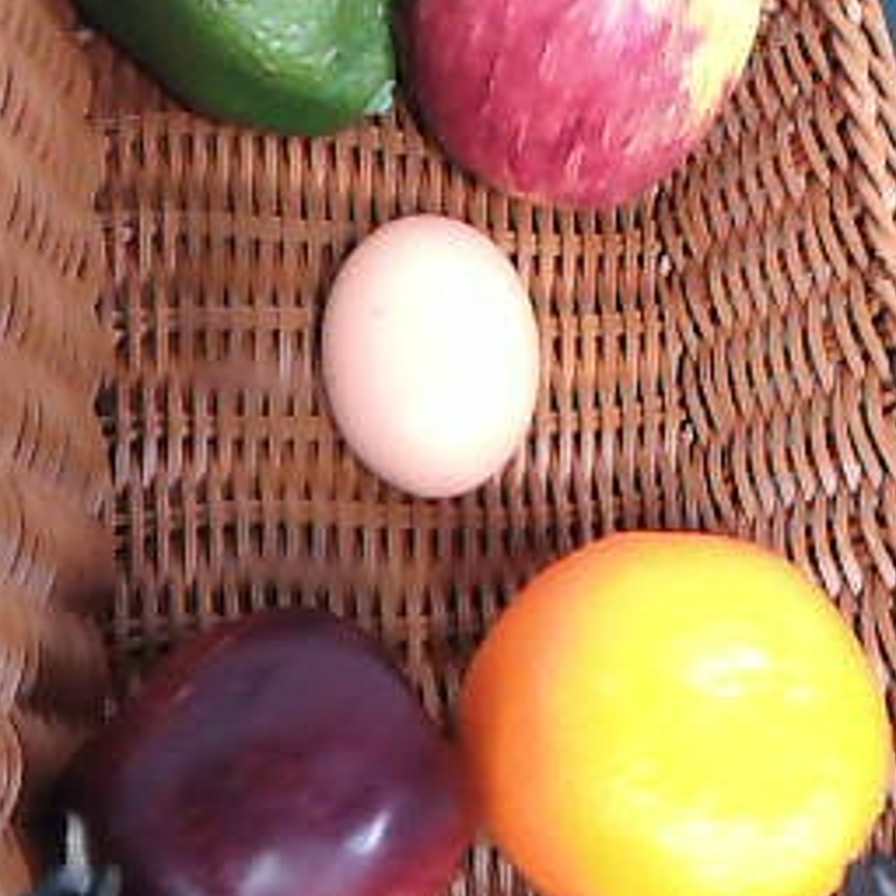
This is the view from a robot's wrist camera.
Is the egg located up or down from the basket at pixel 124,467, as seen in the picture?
up
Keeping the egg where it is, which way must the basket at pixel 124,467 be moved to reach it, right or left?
right
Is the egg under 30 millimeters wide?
no
